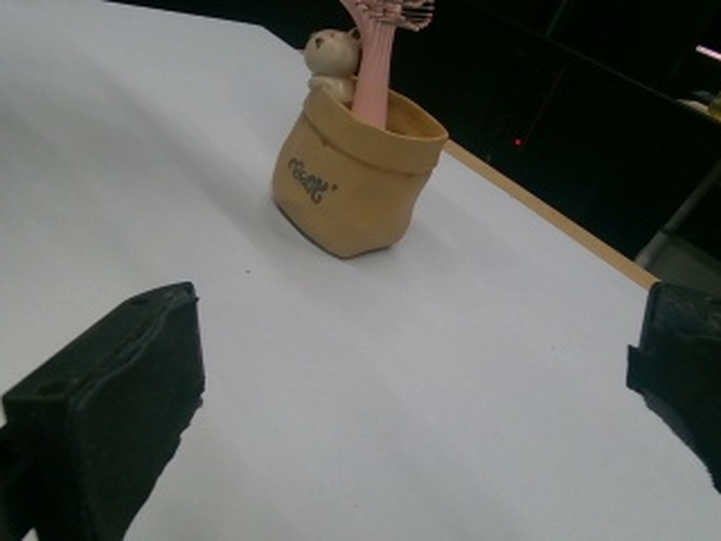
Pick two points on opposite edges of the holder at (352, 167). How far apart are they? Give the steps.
True size ≈ 7.8 cm
Edge pixels: (287, 137), (416, 197)
Size in pixels = √((416 − 287)² + (197 − 137)²) = 142 px
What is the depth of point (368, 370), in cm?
21.1
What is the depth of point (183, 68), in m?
0.417
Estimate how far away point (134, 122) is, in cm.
31.5
